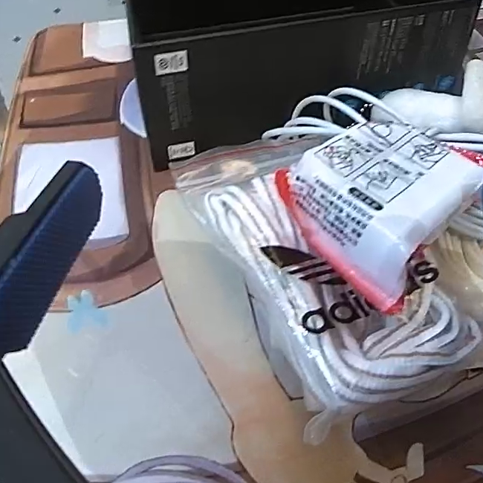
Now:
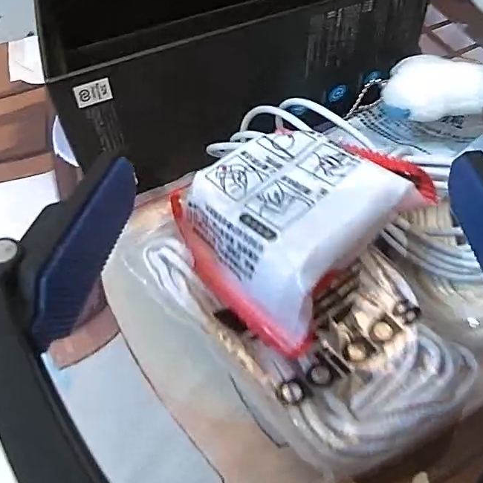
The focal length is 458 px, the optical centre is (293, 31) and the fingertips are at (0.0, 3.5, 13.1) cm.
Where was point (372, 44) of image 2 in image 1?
[420, 57]
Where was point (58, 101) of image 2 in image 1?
[138, 67]
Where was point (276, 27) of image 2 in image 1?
[336, 26]
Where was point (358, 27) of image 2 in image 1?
[408, 39]
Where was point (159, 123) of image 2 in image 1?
[221, 103]
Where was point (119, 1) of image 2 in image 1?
out of view
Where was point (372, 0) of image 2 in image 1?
[424, 15]
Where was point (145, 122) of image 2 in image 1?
[209, 99]
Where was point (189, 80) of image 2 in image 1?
[255, 64]
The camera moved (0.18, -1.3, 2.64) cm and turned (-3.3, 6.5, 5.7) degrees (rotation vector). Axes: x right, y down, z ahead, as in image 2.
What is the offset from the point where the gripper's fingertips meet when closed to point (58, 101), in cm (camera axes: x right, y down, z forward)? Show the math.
In image 1: (138, 67)
Lens distortion: too large to triangulate
Depth ≈ 13.9 cm
Right of the camera ≈ -8.0 cm
Down from the camera ≈ 2.4 cm
From the fingertips = (right, down, depth) - fingertips = (-8.0, 2.4, 13.9) - (0.0, 3.5, 13.1) = (-8.0, -1.1, 0.8) cm
Between the fingers? no
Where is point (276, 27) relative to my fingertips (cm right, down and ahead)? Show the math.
In image 1: (336, 26)
Lens distortion: small
Without the rotation = (336, 26) rotated by (3.3, -6.5, -5.7) degrees = (282, -2)
Parallax in y = -2 - 27 = -29 px
Pixels from centre = -2 - 31 = -33 px
Depth = (focal length · move down - pixels from centre · move ahead) / parallax = (458 · (-1.3) - (-33) · 2.64) / (-29) = (-595.4 - (-87.12)) / (-29) = -508.28 / (-29) = 17.5 cm
Right of the camera = (x - centre x) · depth / focal length = (276 - 293) · 17.5 / 458 = -0.6 cm
Down from the camera = (y - centre y) · depth / focal length = (27 - 31) · 17.5 / 458 = -0.2 cm
From the fingertips = (right, down, depth) - fingertips = (-0.6, -0.2, 17.5) - (0.0, 3.5, 13.1) = (-0.6, -3.7, 4.4) cm
Between the fingers? no
